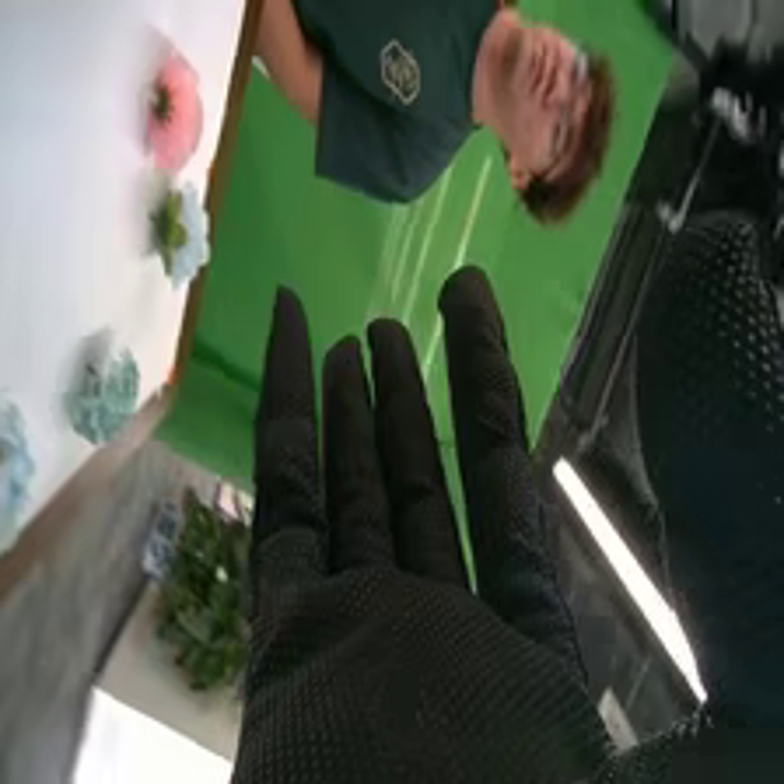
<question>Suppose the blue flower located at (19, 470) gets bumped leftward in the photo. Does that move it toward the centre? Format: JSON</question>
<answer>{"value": "no"}</answer>
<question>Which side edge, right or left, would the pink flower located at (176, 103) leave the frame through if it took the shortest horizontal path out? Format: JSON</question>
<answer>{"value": "left"}</answer>
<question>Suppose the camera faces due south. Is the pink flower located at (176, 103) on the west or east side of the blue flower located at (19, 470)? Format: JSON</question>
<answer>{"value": "west"}</answer>
